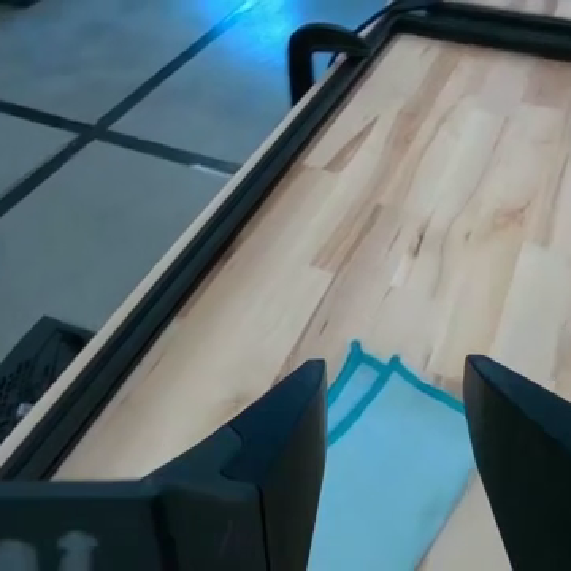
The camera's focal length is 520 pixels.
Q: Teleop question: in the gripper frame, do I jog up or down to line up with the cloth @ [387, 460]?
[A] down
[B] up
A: A
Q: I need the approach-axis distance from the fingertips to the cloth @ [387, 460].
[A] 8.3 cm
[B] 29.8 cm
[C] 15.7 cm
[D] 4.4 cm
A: C
